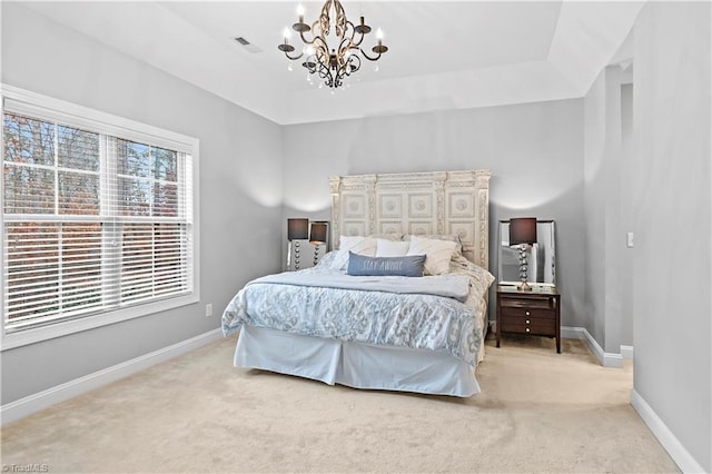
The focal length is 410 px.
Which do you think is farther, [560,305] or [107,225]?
[560,305]

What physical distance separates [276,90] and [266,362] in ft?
10.9

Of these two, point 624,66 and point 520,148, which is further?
point 520,148

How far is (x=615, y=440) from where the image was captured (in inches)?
91.6

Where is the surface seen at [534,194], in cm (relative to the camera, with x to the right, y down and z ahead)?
(200, -48, 460)

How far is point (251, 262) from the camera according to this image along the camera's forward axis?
5.02m

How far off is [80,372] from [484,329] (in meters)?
3.41

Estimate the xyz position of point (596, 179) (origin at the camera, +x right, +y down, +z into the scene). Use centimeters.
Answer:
(231, -55, 394)

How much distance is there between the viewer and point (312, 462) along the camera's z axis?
212 centimetres

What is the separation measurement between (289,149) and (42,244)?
3.32m

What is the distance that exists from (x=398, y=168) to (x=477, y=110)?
113 cm

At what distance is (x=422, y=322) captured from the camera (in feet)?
9.29

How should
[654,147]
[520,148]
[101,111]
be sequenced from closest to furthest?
[654,147], [101,111], [520,148]

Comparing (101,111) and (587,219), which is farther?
(587,219)

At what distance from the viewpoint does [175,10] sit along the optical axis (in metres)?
3.27

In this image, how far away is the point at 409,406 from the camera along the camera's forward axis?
9.07ft

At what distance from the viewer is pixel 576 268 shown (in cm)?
448

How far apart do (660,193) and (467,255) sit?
2.42 metres

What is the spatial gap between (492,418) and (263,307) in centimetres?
183

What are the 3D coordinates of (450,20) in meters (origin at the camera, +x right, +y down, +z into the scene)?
(0.80, -1.84, 3.50)

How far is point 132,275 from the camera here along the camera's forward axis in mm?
3461

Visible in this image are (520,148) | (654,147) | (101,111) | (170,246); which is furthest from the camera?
(520,148)

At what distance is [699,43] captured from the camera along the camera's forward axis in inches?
76.4
